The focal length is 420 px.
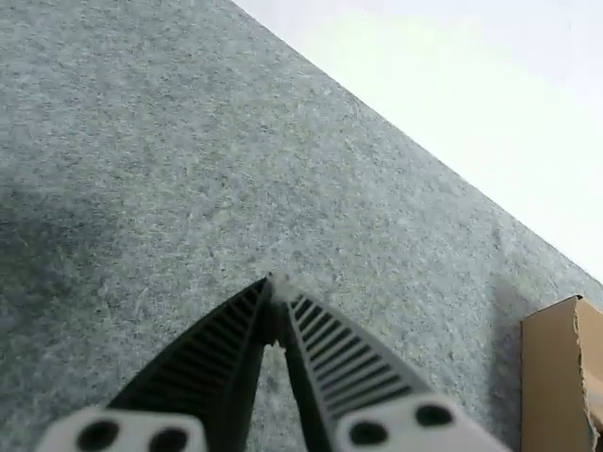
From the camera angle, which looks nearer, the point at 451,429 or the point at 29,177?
the point at 451,429

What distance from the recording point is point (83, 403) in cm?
17.4

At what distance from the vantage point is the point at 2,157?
0.693 ft

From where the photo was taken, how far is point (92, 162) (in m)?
0.235

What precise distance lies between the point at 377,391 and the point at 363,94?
366 mm

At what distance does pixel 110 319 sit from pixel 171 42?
8.61 inches

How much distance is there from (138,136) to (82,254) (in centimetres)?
8.7

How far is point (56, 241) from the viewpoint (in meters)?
0.203

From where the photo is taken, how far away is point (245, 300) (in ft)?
0.400

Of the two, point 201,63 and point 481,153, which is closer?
point 201,63

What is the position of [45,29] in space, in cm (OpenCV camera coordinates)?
(-16.2, -12.4, 26.8)

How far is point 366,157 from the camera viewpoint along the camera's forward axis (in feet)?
1.207

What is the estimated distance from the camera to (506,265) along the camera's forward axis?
390 millimetres

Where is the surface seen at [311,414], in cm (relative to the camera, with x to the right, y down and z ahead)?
(0.2, 3.8, 8.6)

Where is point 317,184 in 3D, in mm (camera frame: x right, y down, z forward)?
(12, -31, 318)

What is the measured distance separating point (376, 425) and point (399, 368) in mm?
18

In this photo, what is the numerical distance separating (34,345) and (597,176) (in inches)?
17.62

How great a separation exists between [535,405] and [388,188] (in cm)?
19.0

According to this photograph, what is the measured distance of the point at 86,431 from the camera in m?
0.070

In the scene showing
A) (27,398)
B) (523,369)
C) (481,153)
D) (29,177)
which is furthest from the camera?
(481,153)

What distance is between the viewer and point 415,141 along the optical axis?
424 millimetres

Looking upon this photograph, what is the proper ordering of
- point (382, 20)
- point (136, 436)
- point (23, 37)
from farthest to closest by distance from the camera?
point (382, 20)
point (23, 37)
point (136, 436)

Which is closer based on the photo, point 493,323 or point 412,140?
point 493,323
